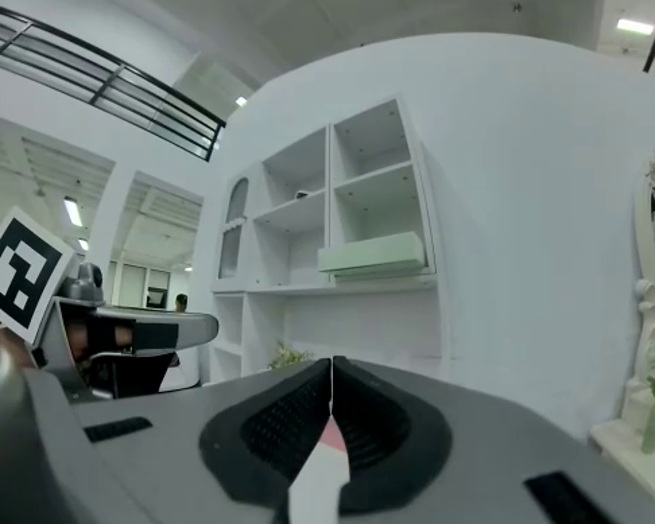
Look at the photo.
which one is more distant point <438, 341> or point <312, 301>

Point <312, 301>.

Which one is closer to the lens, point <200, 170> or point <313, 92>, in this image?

Point <313, 92>.

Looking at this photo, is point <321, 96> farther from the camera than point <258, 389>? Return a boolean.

True

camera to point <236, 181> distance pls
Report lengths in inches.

About 39.3 inches.

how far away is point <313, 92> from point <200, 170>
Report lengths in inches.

About 56.1 inches.

